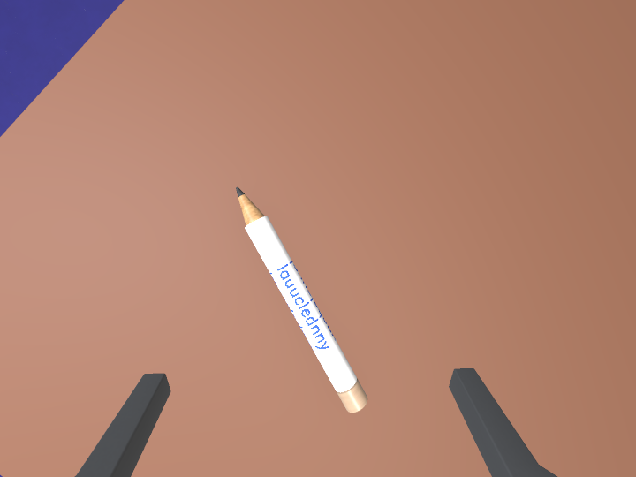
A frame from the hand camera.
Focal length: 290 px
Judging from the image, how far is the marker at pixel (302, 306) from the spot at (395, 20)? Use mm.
184

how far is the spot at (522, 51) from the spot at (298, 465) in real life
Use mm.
299

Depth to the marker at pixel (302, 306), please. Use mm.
168

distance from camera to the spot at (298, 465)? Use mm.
183

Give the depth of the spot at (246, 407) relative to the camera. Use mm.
181

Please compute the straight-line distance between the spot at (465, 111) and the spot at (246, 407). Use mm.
231

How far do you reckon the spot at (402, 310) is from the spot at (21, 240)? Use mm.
229

